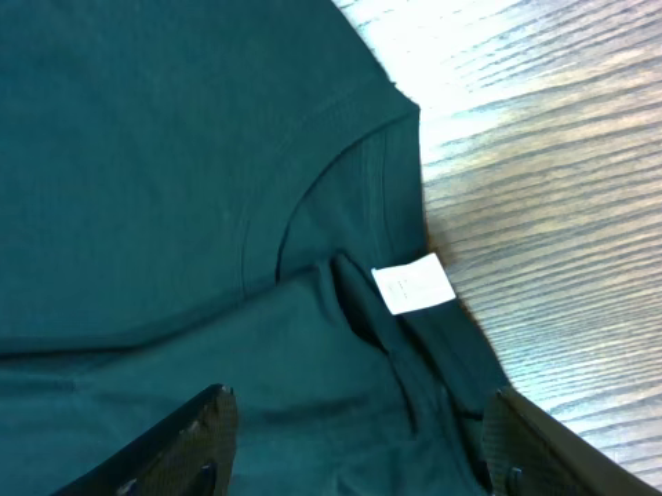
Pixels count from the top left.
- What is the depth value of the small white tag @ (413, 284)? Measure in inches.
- 9.0 in
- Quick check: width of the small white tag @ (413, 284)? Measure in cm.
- 2.4 cm
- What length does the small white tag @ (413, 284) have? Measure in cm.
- 3.4 cm
